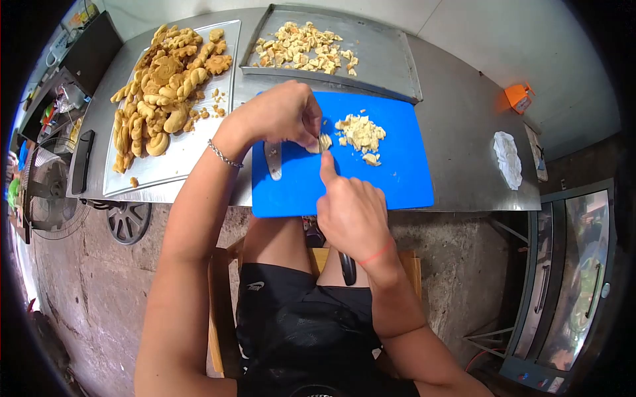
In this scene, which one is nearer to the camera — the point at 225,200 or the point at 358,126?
the point at 225,200

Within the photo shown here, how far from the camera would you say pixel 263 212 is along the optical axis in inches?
12.10

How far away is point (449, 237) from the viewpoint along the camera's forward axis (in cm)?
128.7

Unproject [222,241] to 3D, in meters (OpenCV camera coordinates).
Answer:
(-0.516, 0.226, 0.993)

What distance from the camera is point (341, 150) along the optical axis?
13.81 inches

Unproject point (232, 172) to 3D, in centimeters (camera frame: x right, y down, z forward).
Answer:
(-11.4, -3.5, 25.2)

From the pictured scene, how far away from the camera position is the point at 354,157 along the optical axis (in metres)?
0.352

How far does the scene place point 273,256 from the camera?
475mm

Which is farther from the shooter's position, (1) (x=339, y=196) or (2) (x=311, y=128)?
(2) (x=311, y=128)

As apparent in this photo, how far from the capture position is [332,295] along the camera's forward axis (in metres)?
0.482

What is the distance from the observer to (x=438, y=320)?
1.174 meters

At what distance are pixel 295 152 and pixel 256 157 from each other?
0.217ft

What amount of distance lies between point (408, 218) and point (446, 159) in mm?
905

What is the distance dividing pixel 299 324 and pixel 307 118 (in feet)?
1.254

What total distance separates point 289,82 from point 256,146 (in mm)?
127

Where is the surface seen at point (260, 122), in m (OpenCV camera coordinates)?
(-0.070, -0.092, 0.225)

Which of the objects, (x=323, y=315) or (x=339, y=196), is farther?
(x=323, y=315)

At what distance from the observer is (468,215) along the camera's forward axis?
1335 mm

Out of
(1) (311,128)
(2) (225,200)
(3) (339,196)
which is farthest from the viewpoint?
(1) (311,128)

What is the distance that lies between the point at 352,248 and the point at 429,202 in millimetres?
228

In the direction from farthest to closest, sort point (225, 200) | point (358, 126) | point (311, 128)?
point (358, 126), point (311, 128), point (225, 200)

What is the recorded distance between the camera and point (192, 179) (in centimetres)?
23.5

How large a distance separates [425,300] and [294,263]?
4.008 feet
